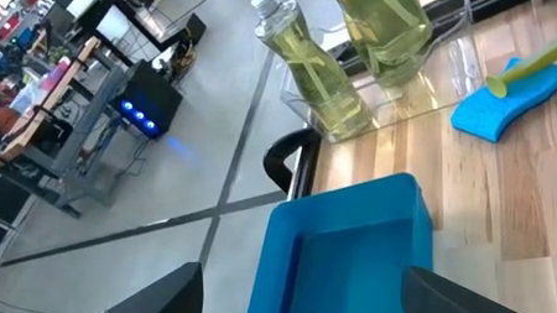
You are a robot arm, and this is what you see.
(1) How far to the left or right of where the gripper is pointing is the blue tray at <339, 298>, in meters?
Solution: 0.065 m right.
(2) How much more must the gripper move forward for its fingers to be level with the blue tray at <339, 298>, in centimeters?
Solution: Still 30.9 cm.
